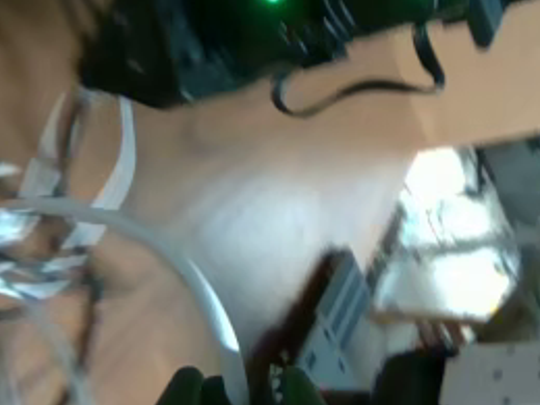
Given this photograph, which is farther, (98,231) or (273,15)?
(98,231)

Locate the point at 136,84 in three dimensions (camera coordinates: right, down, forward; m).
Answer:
(-0.060, -0.053, 0.298)

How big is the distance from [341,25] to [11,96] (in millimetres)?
217

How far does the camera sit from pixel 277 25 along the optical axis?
0.263 metres

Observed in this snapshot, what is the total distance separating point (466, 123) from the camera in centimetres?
93.5

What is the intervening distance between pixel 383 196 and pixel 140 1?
1.910 ft

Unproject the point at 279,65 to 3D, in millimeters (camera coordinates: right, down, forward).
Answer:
(4, -59, 289)

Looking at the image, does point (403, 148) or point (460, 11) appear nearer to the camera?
point (460, 11)

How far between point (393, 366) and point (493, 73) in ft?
1.780

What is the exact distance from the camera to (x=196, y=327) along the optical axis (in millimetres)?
491

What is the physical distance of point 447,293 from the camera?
3.053 metres

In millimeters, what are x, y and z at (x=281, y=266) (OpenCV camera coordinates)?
(9, 56, 599)

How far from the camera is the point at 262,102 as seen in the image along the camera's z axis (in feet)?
2.022

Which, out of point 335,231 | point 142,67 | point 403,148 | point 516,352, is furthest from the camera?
point 403,148

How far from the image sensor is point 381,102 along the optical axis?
860 millimetres

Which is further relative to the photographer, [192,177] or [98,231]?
[192,177]

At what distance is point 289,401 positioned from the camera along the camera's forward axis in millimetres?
82

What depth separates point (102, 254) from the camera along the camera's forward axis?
1.390ft

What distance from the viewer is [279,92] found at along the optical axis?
63.4cm

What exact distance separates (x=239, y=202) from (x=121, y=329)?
6.69 inches

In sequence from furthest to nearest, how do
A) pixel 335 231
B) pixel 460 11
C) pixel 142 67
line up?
pixel 335 231 > pixel 142 67 > pixel 460 11

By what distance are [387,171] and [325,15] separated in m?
0.604

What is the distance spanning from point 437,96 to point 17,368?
714 millimetres
